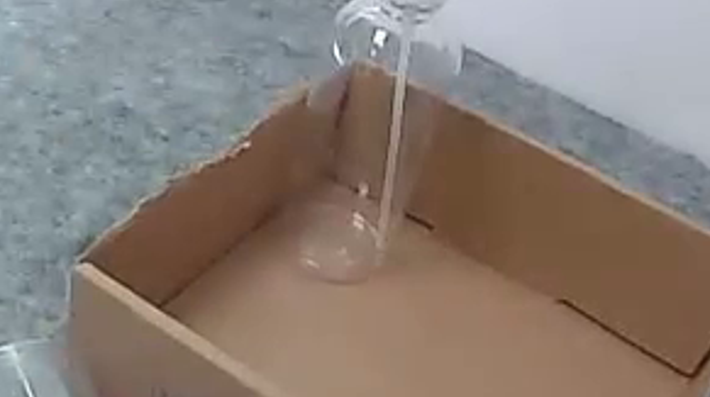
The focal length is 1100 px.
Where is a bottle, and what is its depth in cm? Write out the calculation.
Location: (391, 30)
Opposite edges: (335, 52), (457, 73)
Apparent size = √((457 − 335)² + (73 − 52)²) = 124 px
Physical size ≈ 3.8 cm
Depth = focal length × physical size ÷ apparent size = 1100 × 3.8 ÷ 124 = 33.7 cm
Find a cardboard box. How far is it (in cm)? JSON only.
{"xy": [516, 381], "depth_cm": 36.8}
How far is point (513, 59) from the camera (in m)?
0.51
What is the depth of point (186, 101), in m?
0.45
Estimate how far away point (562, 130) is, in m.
0.48
